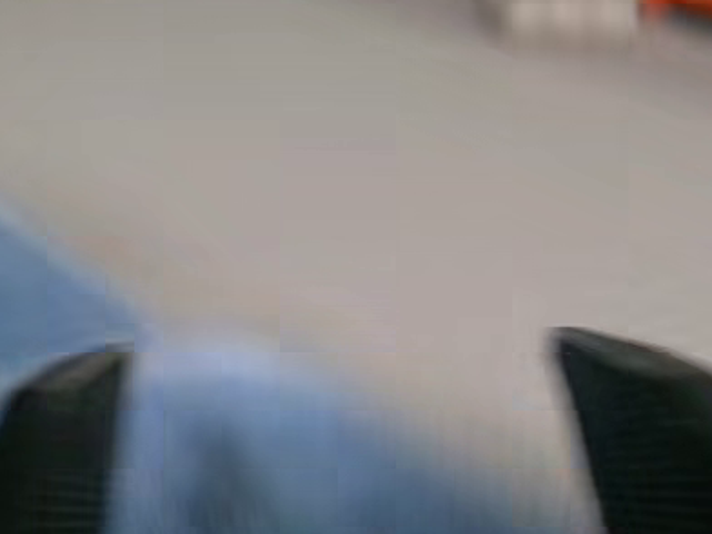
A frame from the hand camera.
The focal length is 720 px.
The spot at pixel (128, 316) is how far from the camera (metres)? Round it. 0.18 metres
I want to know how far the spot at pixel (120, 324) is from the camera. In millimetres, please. 180 millimetres
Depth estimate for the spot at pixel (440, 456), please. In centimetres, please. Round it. 16 centimetres
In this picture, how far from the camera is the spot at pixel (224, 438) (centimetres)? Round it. 15 centimetres
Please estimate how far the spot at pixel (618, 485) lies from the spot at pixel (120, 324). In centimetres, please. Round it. 13 centimetres
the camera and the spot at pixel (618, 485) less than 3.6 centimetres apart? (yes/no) No
